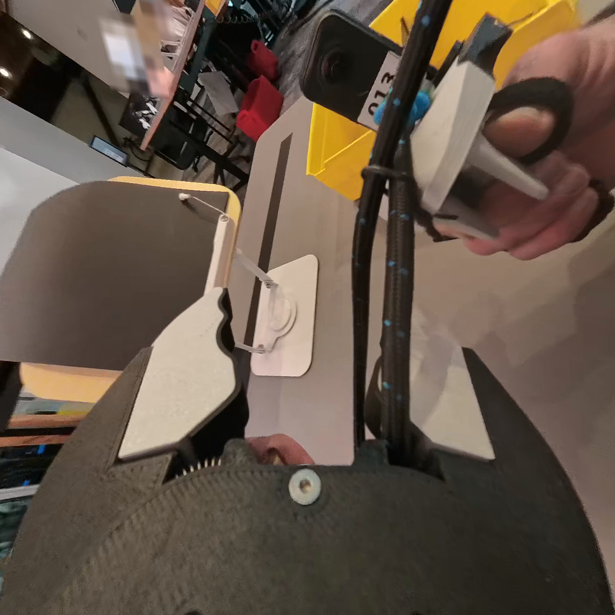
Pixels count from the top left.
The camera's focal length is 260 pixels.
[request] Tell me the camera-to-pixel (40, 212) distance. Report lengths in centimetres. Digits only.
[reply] 44.2
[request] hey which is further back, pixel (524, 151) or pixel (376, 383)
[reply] pixel (524, 151)
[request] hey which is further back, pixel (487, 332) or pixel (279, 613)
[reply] pixel (487, 332)
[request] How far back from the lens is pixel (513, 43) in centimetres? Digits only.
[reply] 22.7
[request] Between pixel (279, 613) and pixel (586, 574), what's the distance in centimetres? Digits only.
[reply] 4.9
